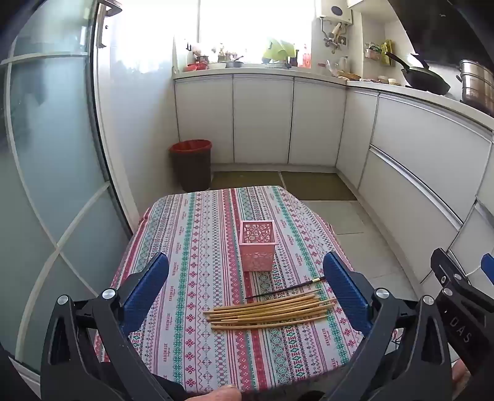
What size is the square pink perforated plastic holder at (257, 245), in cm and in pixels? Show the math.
Actual size ≈ 12.1 cm
Edge pixels: (257, 220), (258, 271)
Apparent size = sqrt((258 - 257)^2 + (271 - 220)^2) = 51 px
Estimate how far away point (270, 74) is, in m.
1.030
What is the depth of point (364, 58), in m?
1.035
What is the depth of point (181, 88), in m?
1.070
